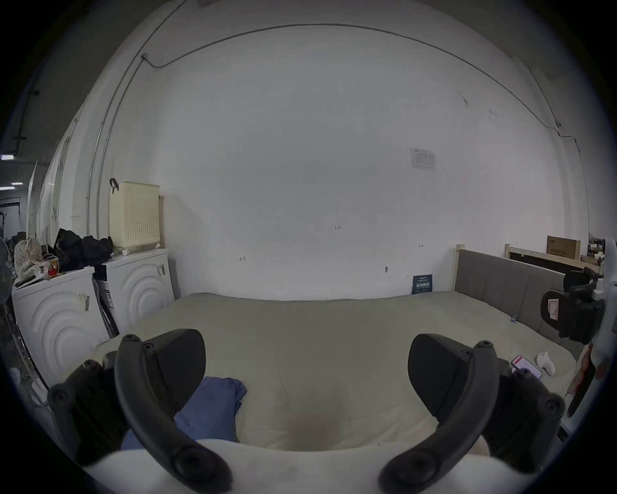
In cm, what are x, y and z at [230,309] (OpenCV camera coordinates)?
(-46.2, 36.2, 96.9)

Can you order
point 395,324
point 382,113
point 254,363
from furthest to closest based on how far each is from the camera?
point 382,113
point 395,324
point 254,363

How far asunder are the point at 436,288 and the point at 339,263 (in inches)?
32.25

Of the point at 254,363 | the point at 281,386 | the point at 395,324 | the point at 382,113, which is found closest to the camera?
the point at 281,386

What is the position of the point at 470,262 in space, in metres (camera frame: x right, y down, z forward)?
(1.092, 0.100, 0.917)

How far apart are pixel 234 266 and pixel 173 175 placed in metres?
0.92

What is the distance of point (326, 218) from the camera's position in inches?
44.95

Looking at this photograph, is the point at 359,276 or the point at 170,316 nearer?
the point at 170,316

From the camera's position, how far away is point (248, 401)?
0.37m

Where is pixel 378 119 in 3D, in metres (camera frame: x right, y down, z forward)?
(0.499, -0.926, 1.040)

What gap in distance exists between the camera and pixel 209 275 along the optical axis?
1.21 meters

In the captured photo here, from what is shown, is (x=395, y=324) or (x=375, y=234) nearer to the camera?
(x=395, y=324)

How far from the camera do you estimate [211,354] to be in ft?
1.80

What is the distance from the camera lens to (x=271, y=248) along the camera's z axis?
1.18 metres

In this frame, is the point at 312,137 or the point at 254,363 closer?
the point at 254,363

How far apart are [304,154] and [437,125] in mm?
1143

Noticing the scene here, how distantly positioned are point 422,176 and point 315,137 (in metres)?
0.80

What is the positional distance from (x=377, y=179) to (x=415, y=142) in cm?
46.6

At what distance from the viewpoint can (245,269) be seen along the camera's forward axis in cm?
119.7

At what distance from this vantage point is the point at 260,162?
3.637 feet

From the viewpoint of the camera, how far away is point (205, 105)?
3.429ft

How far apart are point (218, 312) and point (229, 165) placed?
964 mm

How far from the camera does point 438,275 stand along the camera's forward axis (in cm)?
115.9
